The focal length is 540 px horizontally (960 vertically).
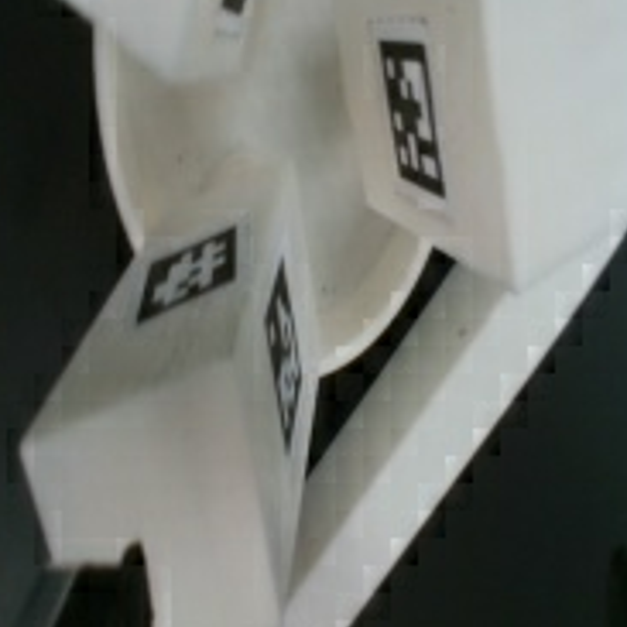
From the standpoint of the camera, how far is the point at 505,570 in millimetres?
232

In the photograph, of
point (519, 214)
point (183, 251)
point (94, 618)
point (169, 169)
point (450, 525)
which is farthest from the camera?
point (450, 525)

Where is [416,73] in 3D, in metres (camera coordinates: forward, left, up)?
(0.111, -0.021, 0.028)

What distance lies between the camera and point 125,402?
0.089 metres

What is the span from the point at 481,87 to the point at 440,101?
0.015 meters

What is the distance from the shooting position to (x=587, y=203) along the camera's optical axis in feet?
0.314

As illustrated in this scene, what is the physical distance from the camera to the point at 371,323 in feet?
0.532

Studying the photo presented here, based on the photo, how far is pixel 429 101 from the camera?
0.357 ft

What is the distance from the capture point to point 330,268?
18.0 centimetres

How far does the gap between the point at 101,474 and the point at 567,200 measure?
0.085m

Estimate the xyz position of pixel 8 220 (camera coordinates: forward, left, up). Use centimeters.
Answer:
(17.6, 9.6, 1.6)

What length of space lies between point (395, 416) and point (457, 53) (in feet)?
0.324

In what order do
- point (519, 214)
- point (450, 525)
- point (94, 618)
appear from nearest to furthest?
1. point (94, 618)
2. point (519, 214)
3. point (450, 525)

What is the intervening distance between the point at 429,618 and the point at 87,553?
0.563 feet

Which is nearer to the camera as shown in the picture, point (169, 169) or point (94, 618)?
point (94, 618)

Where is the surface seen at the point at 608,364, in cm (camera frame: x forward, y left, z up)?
(21.7, -12.1, -1.2)

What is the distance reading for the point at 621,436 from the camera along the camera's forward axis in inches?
8.87

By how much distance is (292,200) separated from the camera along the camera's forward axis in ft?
0.449

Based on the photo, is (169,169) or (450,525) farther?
(450,525)

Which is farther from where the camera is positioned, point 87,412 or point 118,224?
point 118,224

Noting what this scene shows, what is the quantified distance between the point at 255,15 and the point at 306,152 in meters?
0.028

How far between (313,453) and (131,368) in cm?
11.9

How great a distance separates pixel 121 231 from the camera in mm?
181
